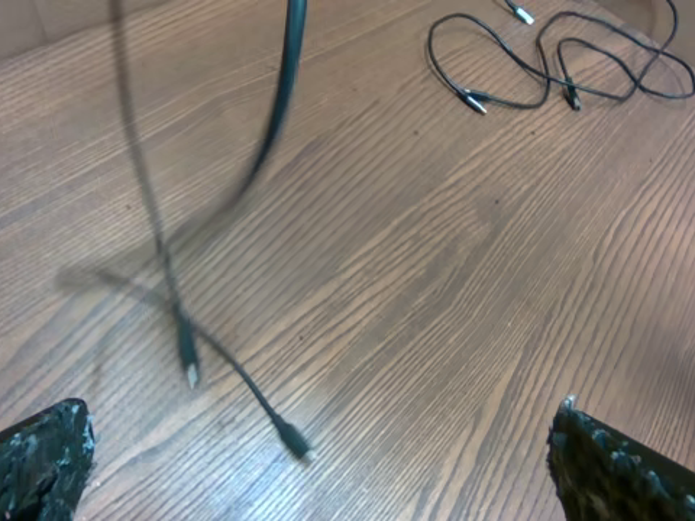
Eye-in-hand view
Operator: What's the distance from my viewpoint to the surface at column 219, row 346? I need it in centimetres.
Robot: 35.5 centimetres or so.
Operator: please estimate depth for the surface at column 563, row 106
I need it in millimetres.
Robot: The surface at column 563, row 106 sits about 616 millimetres away.
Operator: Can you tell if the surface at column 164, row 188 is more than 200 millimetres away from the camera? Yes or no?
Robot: Yes.
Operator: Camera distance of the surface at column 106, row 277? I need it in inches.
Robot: I'd estimate 14.2 inches.
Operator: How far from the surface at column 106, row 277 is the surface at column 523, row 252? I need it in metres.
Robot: Looks like 0.382 metres.
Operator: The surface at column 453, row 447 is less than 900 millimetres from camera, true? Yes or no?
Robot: Yes.
